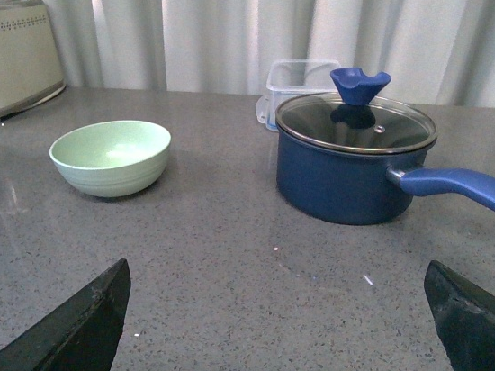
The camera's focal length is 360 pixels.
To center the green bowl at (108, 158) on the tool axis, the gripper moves 18.6 cm left and 13.2 cm down.
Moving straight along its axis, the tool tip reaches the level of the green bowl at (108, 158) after 35.4 cm.
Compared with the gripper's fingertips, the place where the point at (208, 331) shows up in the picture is lower.
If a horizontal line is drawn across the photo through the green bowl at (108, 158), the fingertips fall below it.
